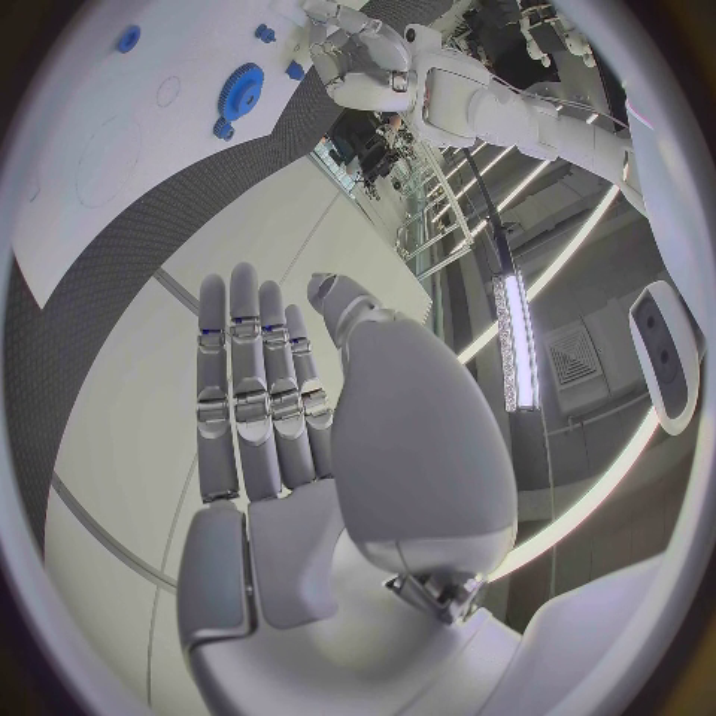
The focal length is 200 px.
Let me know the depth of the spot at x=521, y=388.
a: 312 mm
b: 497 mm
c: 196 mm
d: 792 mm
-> b
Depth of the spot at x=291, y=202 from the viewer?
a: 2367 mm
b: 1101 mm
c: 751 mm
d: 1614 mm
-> b
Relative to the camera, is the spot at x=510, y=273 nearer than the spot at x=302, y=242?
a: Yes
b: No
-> a
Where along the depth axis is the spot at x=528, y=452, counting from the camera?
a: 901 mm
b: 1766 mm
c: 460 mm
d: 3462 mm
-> b
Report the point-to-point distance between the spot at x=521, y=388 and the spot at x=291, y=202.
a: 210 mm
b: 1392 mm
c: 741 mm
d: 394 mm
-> b
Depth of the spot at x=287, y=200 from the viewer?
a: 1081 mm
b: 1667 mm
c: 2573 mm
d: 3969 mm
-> a
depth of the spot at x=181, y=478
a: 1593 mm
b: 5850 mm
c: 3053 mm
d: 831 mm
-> d
